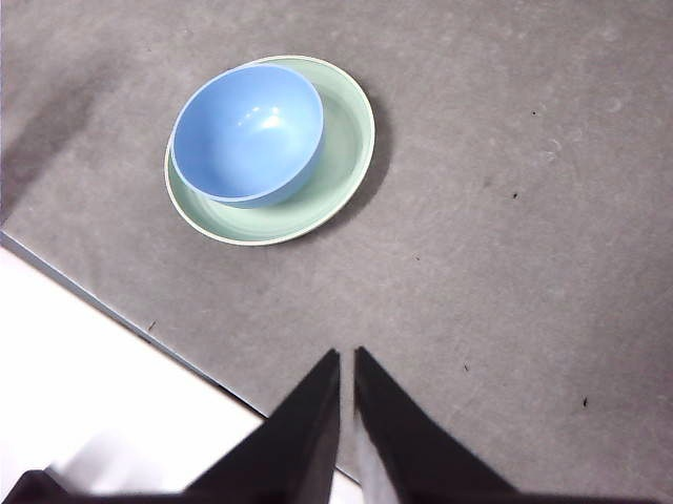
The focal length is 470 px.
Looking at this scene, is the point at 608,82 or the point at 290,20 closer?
the point at 608,82

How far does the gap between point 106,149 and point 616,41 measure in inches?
19.95

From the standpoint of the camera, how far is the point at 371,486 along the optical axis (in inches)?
3.78

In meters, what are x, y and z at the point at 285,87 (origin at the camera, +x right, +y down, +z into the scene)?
(-0.053, -0.146, 0.425)

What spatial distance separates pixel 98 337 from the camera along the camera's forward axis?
0.422m

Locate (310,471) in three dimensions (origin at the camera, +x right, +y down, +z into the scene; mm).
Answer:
(-6, 37, 79)

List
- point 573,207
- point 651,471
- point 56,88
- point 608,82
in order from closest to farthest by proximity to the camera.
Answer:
1. point 651,471
2. point 573,207
3. point 608,82
4. point 56,88

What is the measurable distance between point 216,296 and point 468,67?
314 millimetres

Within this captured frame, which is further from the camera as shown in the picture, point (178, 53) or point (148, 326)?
point (178, 53)

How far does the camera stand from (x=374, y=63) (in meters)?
0.472

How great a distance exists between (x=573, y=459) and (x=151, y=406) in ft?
1.044

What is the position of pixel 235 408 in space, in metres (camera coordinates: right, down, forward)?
(-0.087, 0.125, 0.375)

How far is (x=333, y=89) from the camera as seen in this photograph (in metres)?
0.452

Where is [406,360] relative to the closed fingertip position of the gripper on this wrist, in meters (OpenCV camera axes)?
(0.046, 0.055, 0.239)

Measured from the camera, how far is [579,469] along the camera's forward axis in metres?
0.315

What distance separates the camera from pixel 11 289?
459 mm

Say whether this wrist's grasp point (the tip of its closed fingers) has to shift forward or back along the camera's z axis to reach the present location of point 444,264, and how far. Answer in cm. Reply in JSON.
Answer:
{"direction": "forward", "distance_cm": 26.1}

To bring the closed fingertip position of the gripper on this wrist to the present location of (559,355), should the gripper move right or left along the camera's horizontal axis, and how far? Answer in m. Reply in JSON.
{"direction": "right", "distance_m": 0.154}

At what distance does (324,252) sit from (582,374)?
21.6 centimetres

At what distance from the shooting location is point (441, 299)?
0.374m

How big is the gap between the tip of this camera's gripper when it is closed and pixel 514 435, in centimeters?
25.7

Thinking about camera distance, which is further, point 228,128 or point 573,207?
point 228,128

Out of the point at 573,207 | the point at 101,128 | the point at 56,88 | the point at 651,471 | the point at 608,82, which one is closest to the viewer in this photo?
the point at 651,471

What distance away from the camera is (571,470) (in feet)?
1.037

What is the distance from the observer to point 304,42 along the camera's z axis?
1.644 feet

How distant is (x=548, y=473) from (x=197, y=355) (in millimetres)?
278

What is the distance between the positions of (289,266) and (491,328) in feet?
0.568
